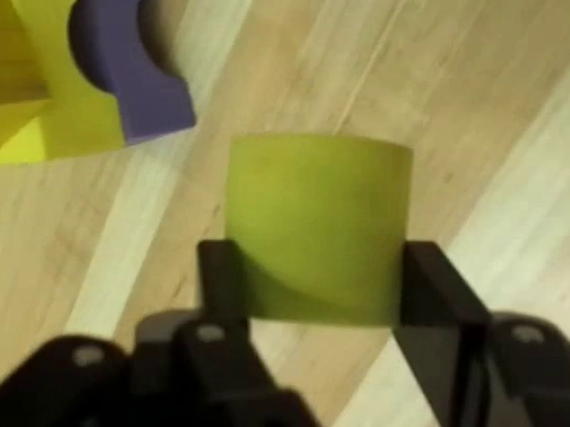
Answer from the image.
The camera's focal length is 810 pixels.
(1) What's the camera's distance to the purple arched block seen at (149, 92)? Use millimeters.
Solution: 304 mm
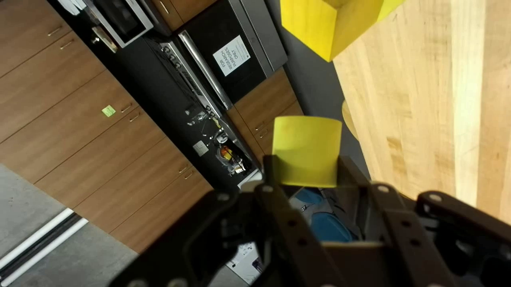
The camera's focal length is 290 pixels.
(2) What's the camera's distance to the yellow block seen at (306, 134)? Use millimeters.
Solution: 155 mm
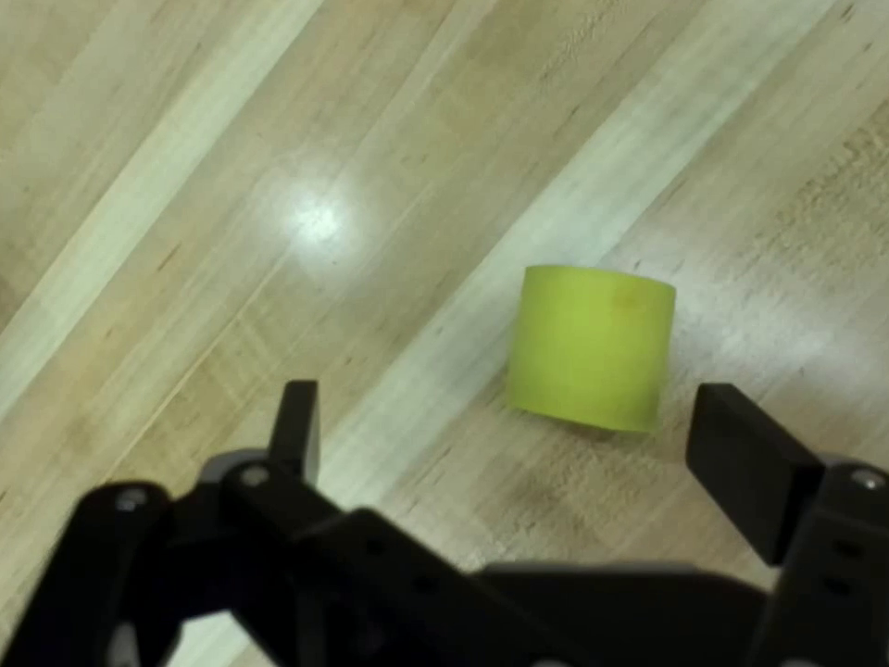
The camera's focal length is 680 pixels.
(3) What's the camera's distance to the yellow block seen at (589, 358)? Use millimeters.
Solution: 159 mm
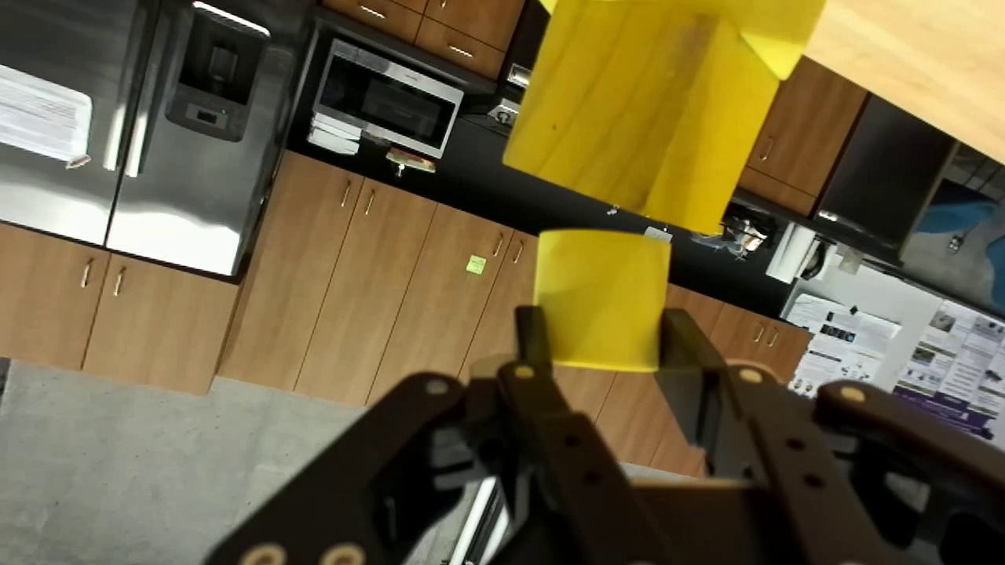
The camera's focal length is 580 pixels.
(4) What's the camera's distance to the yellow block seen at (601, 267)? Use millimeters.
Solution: 155 mm
